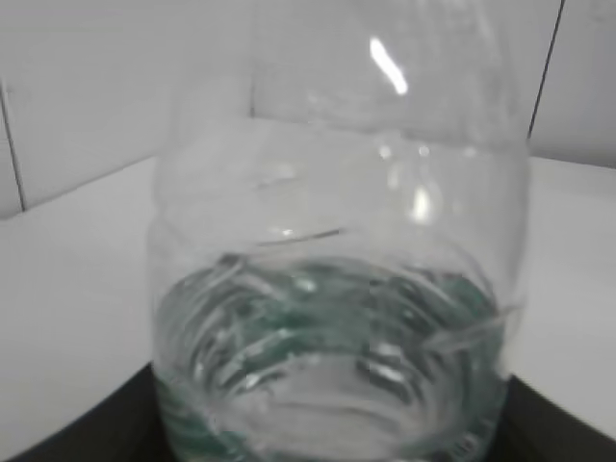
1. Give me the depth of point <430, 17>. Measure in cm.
60.5
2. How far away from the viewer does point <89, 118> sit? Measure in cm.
43.3
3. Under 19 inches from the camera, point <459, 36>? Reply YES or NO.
NO
